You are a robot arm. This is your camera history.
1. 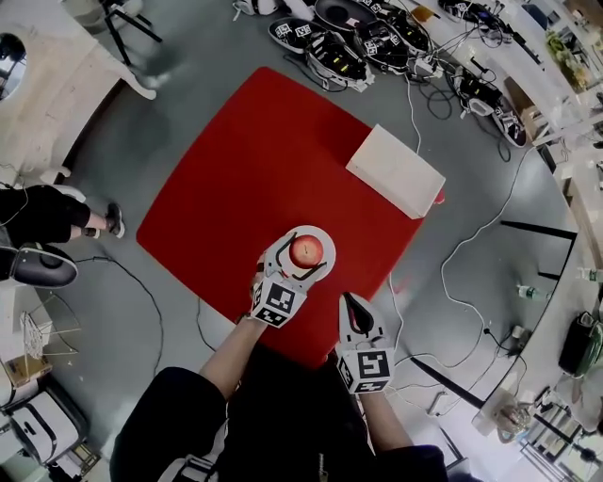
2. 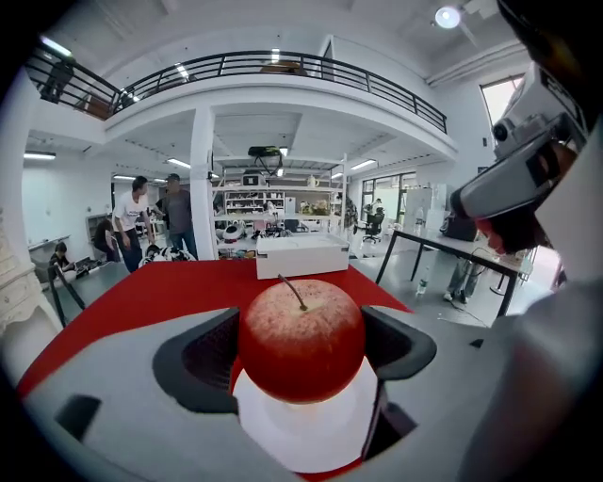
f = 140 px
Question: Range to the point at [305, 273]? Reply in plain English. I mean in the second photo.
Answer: Depth: 0.37 m.

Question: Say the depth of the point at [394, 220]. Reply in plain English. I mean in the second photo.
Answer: I'd estimate 5.14 m.

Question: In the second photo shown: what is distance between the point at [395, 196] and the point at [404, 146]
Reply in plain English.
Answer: 2.41 m or so.

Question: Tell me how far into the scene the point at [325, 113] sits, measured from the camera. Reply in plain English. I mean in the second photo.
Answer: It's roughly 1.74 m from the lens.

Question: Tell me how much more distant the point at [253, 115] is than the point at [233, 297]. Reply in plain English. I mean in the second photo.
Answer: Close to 1.83 m.

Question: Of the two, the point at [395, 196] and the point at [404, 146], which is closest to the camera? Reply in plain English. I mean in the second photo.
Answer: The point at [404, 146] is nearer.

